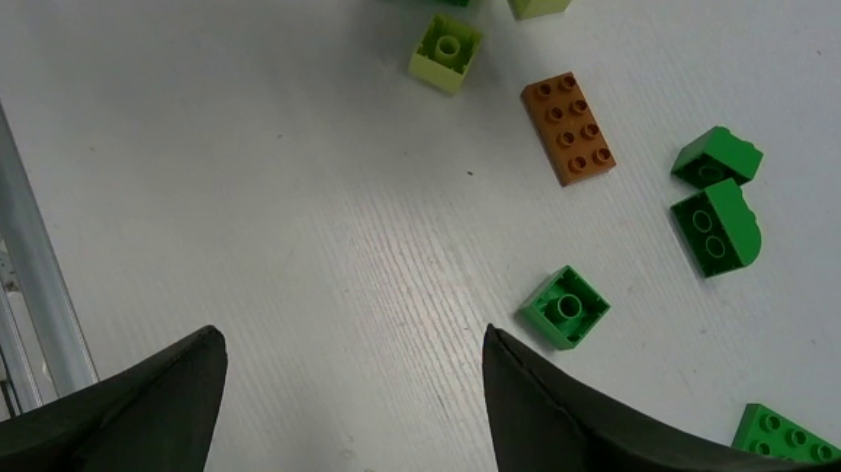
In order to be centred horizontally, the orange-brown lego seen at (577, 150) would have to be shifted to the left.
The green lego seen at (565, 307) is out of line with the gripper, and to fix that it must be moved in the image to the left.
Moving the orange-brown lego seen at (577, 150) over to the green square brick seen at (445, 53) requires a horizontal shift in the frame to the left.
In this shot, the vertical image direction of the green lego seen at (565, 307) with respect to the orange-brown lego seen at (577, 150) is down.
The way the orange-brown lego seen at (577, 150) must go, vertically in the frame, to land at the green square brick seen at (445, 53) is up.
